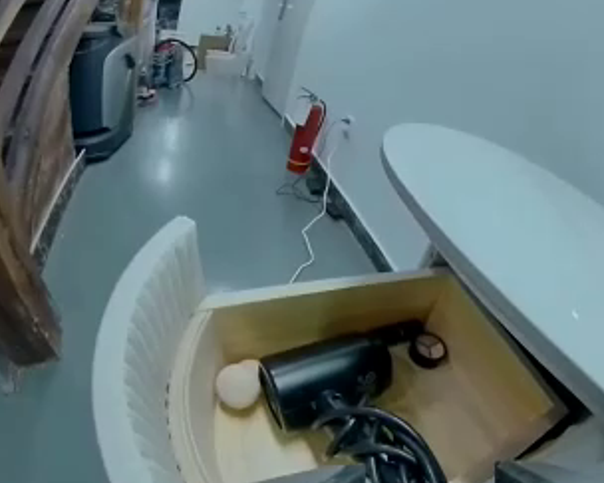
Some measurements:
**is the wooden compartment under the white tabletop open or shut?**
pulled open

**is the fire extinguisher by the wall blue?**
No, the fire extinguisher is red.

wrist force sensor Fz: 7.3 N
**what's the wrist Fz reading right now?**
7.3 N

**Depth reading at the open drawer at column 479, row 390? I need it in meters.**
0.274

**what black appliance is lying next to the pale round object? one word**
Dryer

